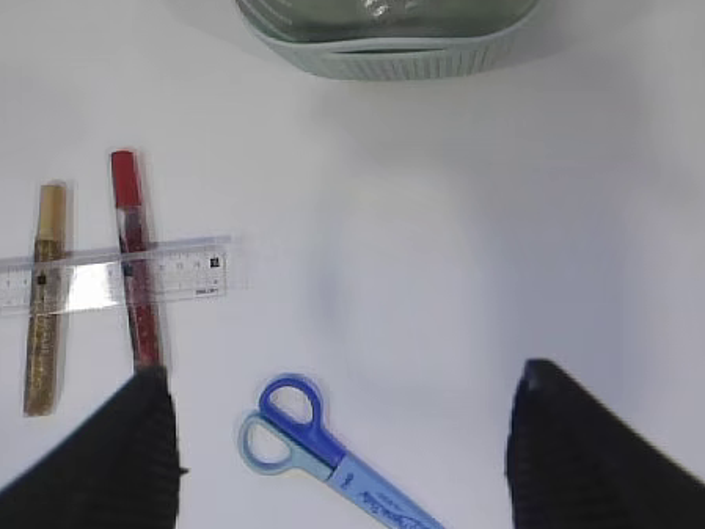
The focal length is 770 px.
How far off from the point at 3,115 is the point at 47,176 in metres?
0.05

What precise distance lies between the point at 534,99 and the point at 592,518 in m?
0.36

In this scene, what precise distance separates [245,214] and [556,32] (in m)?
0.20

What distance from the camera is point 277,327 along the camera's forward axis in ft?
1.40

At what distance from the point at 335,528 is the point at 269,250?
5.99 inches

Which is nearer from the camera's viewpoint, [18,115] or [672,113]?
[672,113]

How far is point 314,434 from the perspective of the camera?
0.41 metres

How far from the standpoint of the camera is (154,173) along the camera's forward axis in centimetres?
44.6

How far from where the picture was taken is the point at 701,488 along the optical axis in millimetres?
84

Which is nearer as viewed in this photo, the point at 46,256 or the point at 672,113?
the point at 672,113

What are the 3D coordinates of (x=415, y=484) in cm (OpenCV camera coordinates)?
(3.3, 11.4, 41.1)

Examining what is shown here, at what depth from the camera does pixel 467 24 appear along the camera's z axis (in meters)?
0.42

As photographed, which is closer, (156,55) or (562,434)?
(562,434)

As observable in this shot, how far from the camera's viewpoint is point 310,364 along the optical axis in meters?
0.42

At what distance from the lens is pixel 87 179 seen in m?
0.45

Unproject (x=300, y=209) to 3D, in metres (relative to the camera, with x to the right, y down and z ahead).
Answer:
(-0.029, -0.031, 0.432)

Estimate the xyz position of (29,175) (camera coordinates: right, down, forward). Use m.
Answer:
(-0.193, -0.053, 0.457)

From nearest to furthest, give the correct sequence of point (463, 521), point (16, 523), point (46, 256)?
1. point (16, 523)
2. point (463, 521)
3. point (46, 256)

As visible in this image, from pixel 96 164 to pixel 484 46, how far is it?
0.787 feet

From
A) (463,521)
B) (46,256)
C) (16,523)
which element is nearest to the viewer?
(16,523)

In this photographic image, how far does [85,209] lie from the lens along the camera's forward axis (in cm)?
45.0

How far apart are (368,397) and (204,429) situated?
92 mm

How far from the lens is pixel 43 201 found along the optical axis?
1.459 feet
